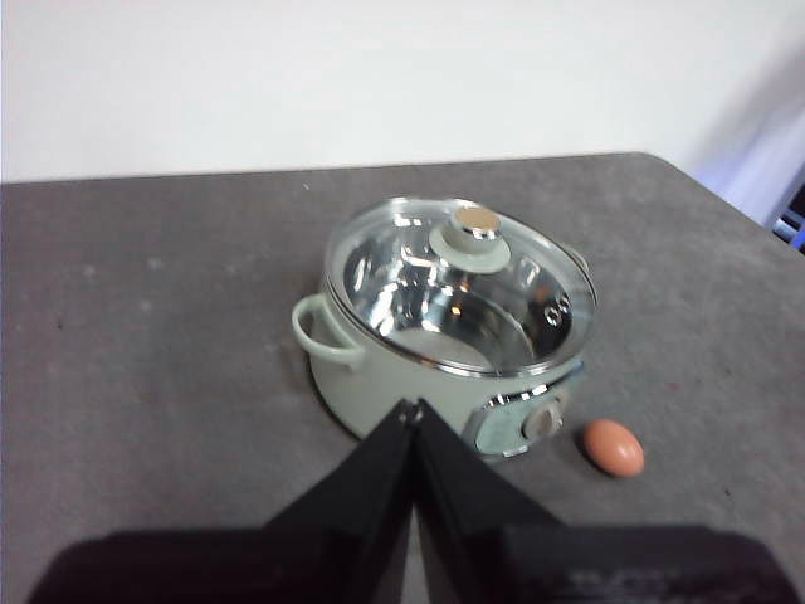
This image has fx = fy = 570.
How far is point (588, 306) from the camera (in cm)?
50.1
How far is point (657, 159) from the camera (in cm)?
116.8
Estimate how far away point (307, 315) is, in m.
0.464
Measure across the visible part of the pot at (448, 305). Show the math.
Physical size ≈ 23.1 cm
Edge pixels: (300, 301), (582, 344)
Apparent size = √((582 - 300)² + (344 - 301)²) = 285 px
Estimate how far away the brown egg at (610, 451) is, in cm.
55.7
